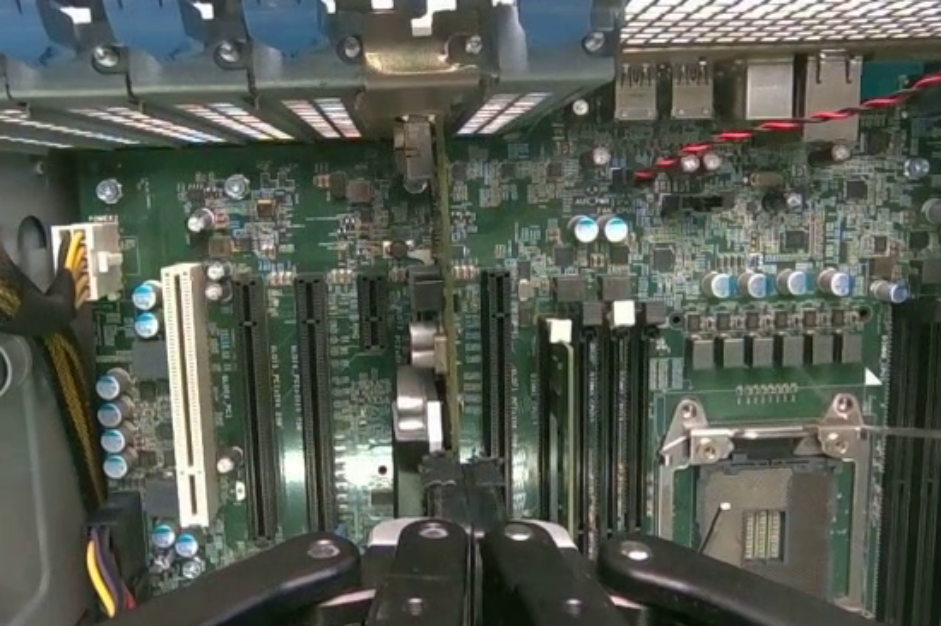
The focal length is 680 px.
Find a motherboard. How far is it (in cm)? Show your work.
Pixel: (659, 308)
Endpoints: (95, 357), (889, 353)
Size in the image = sqrt((889 - 95)^2 + (357 - 353)^2) = 794 px
Actual size ≈ 27.5 cm
Distance from the camera = focal length * actual size / size in the image = 680 * 27.5 / 794 = 23.6 cm
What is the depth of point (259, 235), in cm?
22.4
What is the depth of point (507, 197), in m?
0.225
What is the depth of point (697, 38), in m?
0.179
